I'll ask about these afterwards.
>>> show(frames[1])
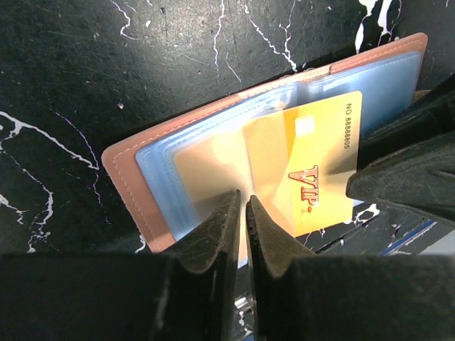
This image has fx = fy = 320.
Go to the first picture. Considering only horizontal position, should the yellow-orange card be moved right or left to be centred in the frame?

left

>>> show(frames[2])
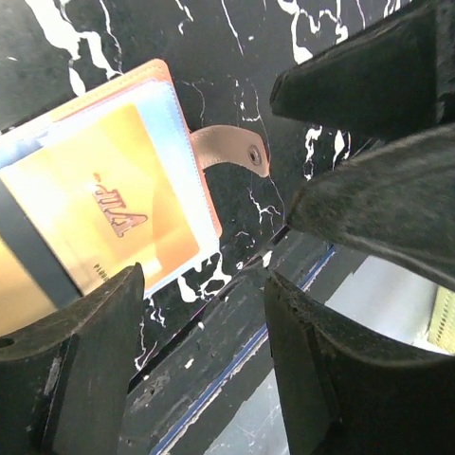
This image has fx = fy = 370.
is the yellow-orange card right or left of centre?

left

